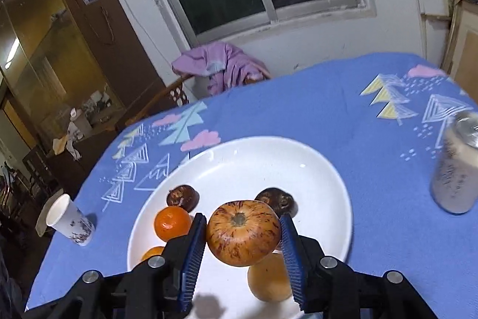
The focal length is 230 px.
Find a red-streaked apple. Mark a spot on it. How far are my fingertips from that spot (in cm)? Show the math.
Where the fingertips would meet: pixel (245, 224), depth ~ 12.9 cm
Red-streaked apple: pixel (242, 232), depth ~ 10.9 cm
Ahead = object depth - fingertip depth = 10.9 - 12.9 = -2.0 cm
Right of the fingertips ~ -0.2 cm
Down from the fingertips ~ -0.2 cm
Total distance = sqrt(ahead**2 + right**2 + down**2) = sqrt((-2.0)**2 + (-0.2)**2 + (-0.2)**2) = 2.0 cm
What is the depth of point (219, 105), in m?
0.486
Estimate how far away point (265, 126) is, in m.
0.378
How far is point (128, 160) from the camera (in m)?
0.488
